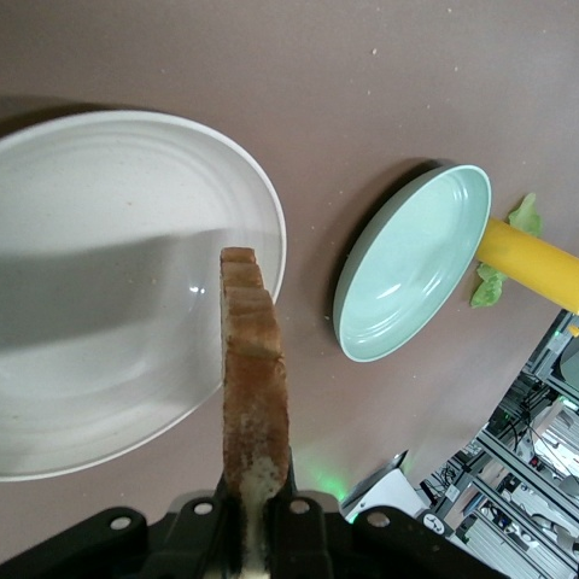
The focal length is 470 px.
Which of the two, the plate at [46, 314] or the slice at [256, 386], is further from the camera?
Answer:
plate
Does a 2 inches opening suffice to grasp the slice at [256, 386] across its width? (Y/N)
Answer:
Y.
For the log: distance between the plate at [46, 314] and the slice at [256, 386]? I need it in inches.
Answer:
5.6
